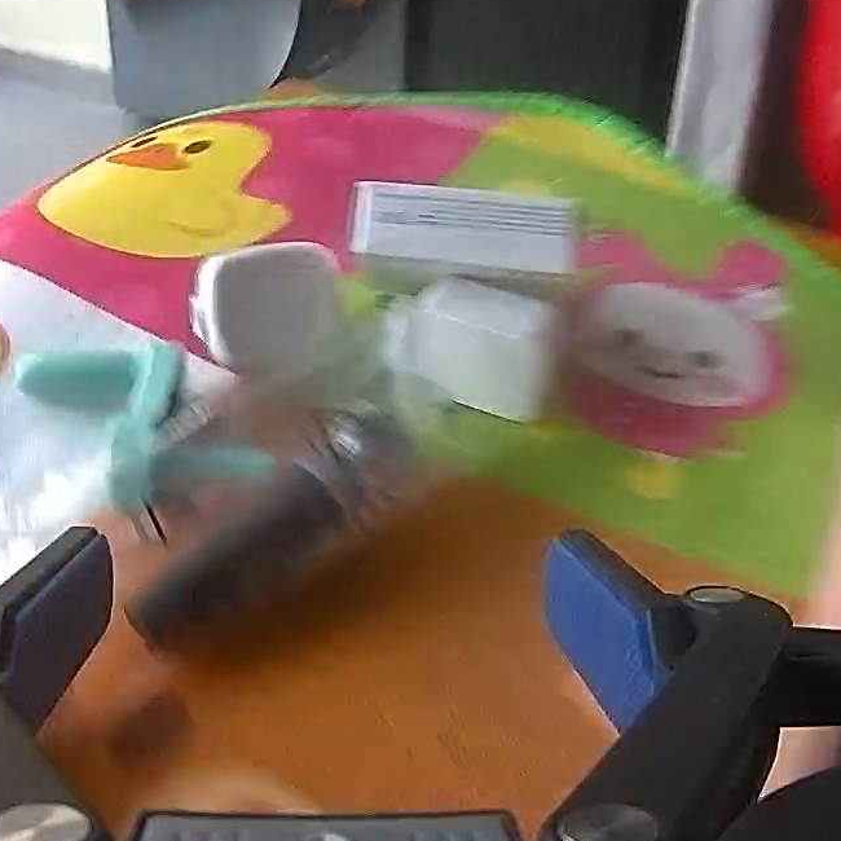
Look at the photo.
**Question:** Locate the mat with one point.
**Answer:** (703, 479)

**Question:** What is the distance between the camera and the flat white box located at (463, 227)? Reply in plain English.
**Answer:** The flat white box located at (463, 227) is at a depth of 29.2 centimetres.

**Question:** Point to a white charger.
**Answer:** (476, 349)

